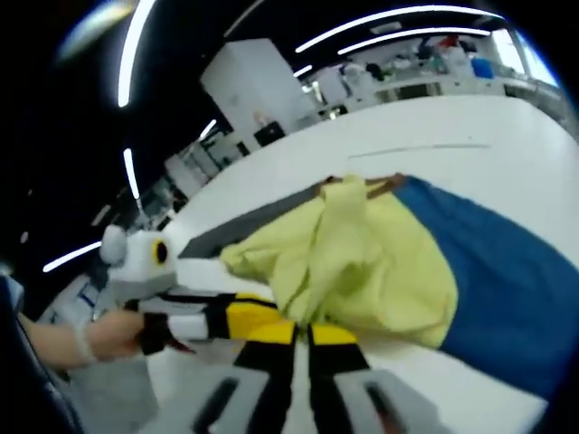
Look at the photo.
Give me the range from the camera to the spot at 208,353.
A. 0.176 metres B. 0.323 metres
A
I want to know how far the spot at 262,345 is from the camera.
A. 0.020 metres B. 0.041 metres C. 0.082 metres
C
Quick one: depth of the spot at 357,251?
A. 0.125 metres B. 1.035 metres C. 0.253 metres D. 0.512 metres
A
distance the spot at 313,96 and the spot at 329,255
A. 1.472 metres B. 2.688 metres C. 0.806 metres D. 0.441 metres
B
